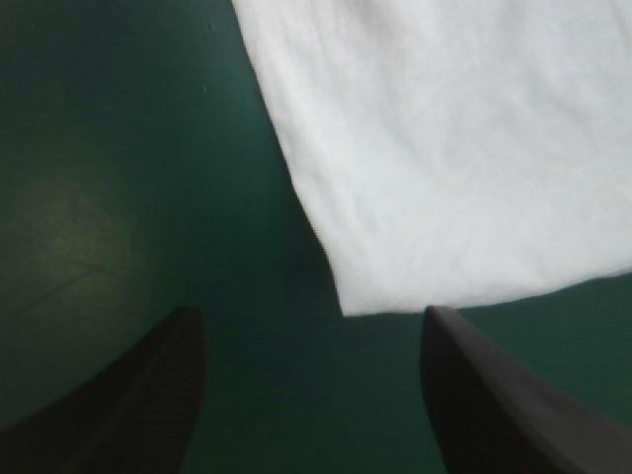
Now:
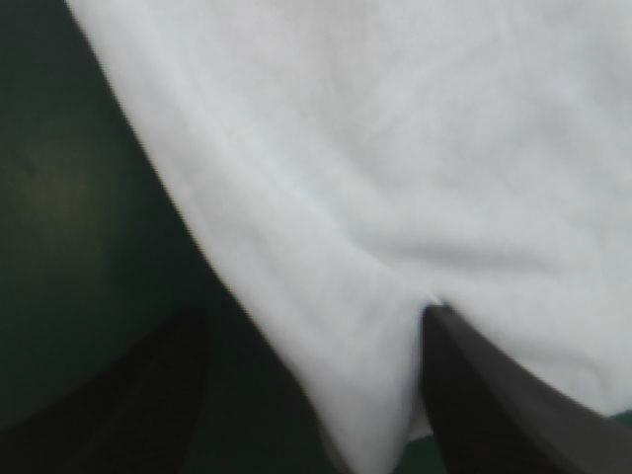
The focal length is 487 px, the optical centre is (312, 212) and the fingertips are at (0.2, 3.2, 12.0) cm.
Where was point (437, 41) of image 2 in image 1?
[442, 71]
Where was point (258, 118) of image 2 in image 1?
[343, 111]
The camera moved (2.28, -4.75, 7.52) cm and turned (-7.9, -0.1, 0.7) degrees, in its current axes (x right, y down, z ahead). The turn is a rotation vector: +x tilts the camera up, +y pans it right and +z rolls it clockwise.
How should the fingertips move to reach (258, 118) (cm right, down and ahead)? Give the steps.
Match in image 1: (343, 111)
Lens distortion: small
Corrected for the turn = (343, 111) rotated by (7.9, 0.1, -0.7) degrees = (343, 38)
Shift in x = 343 − 258 = 85 px
Pixels from centre = 343 − 312 = 31 px
Depth = (focal length × move right − pixels from centre × move ahead) / shift = (487 × 2.28 − 31 × 7.52) / 85 = (1110.36 − 233.12) / 85 = 877.24 / 85 = 10.3 cm
Right of the camera = (x − centre x) × depth / focal length = (258 − 312) × 10.3 / 487 = -1.1 cm
Down from the camera = (y − centre y) × depth / focal length = (118 − 212) × 10.3 / 487 = -2.0 cm
Offset = (right, down, depth) − fingertips = (-1.1, -2.0, 10.3) − (0.2, 3.2, 12.0) = (-1.3, -5.2, -1.7) cm
Between the fingers? no
